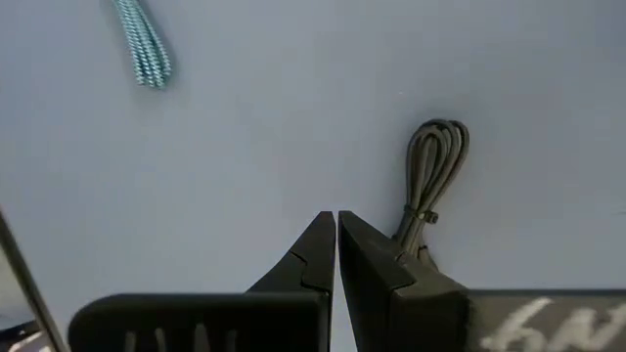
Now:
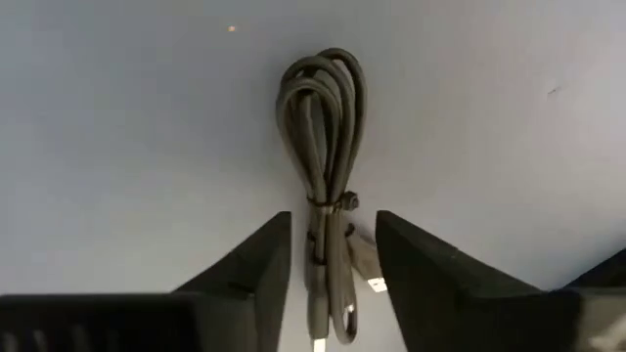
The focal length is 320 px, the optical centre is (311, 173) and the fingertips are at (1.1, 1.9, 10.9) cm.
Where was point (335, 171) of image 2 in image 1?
[431, 190]
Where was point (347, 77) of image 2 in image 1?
[458, 137]
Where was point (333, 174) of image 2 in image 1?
[428, 192]
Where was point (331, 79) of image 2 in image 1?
[448, 134]
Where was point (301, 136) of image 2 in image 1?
[418, 161]
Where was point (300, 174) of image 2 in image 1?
[409, 187]
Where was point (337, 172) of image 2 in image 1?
[432, 191]
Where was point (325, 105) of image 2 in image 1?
[439, 144]
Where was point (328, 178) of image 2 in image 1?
[424, 194]
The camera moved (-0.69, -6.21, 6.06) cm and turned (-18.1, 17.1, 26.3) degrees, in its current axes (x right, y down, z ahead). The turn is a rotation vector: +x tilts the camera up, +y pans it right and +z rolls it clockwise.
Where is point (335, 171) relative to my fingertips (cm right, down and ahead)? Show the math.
Same point in image 1: (431, 190)
Lens distortion: small
With the camera's turn undone = (431, 190) rotated by (18.1, -17.1, -26.3) degrees = (308, 58)
Parallax in y = 58 − 171 = -113 px
Pixels from centre = 58 − 173 = -115 px
Depth = (focal length × move down − pixels from centre × move ahead) ÷ parallax = (320 × (-6.21) − (-115) × 6.06) ÷ (-113) = (-1987.2 − (-696.9)) ÷ (-113) = -1290.3 ÷ (-113) = 11.4 cm
Right of the camera = (x − centre x) × depth ÷ focal length = (335 − 311) × 11.4 ÷ 320 = 0.9 cm
Down from the camera = (y − centre y) × depth ÷ focal length = (171 − 173) × 11.4 ÷ 320 = -0.1 cm
Offset = (right, down, depth) − fingertips = (0.9, -0.1, 11.4) − (1.1, 1.9, 10.9) = (-0.2, -2.0, 0.5) cm
If I closed now, would that point be between the fingertips? maybe
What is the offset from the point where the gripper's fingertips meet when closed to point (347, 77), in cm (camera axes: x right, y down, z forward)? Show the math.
Same point in image 1: (458, 137)
Lens distortion: small
With the camera's turn undone = (458, 137) rotated by (18.1, -17.1, -26.3) degrees = (311, -7)
Parallax in y = -7 − 77 = -84 px
Pixels from centre = -7 − 173 = -180 px
Depth = (focal length × move down − pixels from centre × move ahead) ÷ parallax = (320 × (-6.21) − (-180) × 6.06) ÷ (-84) = (-1987.2 − (-1090.8)) ÷ (-84) = -896.4 ÷ (-84) = 10.7 cm
Right of the camera = (x − centre x) × depth ÷ focal length = (347 − 311) × 10.7 ÷ 320 = 1.2 cm
Down from the camera = (y − centre y) × depth ÷ focal length = (77 − 173) × 10.7 ÷ 320 = -3.2 cm
Offset = (right, down, depth) − fingertips = (1.2, -3.2, 10.7) − (1.1, 1.9, 10.9) = (0.1, -5.1, -0.2) cm
If I closed now, would that point be between the fingertips? no
